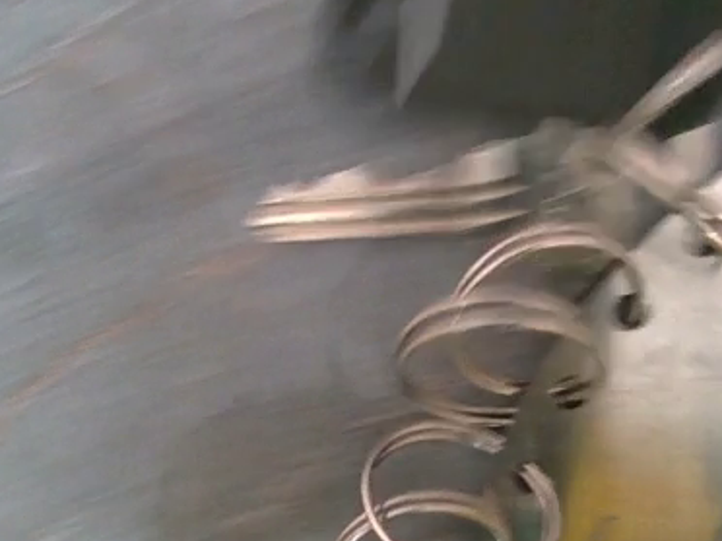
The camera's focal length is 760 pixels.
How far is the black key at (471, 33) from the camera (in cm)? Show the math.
Physical span: about 4.5 cm
Endpoints: (324, 32), (705, 36)
Span in pixels = sqrt((705 - 324)^2 + (36 - 32)^2) = 381 px
Distance = focal length * physical span / span in pixels = 760 * 4.5 / 381 = 9.0 cm
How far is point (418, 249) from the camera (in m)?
0.10
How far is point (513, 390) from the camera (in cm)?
9.5
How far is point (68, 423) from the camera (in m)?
0.11
